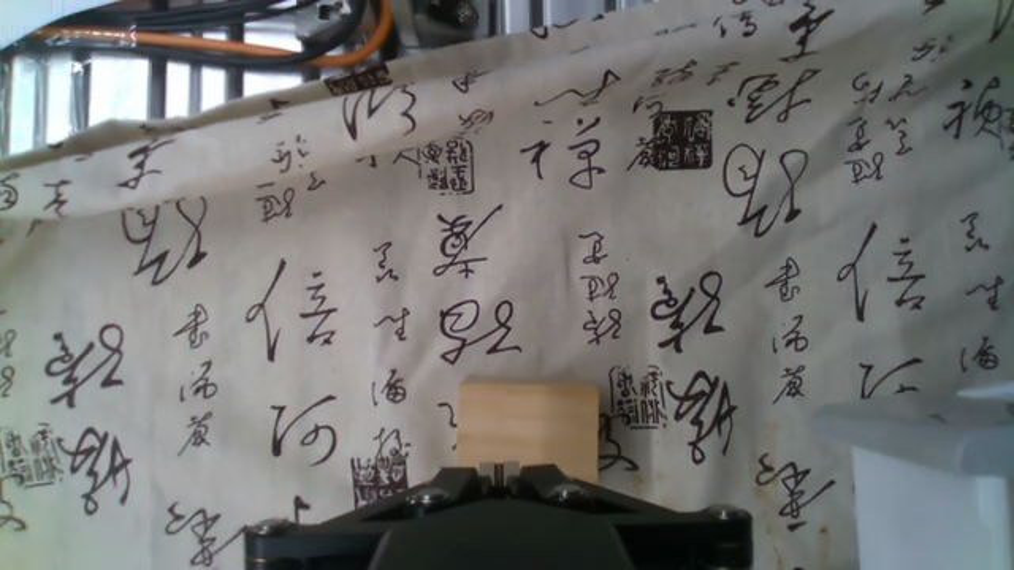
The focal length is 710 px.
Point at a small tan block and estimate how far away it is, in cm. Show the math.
Pixel: (526, 421)
Edge pixels: (458, 421), (596, 434)
Size in the image = sqrt((596 - 458)**2 + (434 - 421)**2) = 139 px
Real size ~ 5.8 cm
Distance = focal length * real size / size in the image = 710 * 5.8 / 139 = 29.6 cm
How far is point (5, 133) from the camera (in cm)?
36.5
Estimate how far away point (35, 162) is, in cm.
32.6
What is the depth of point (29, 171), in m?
0.316
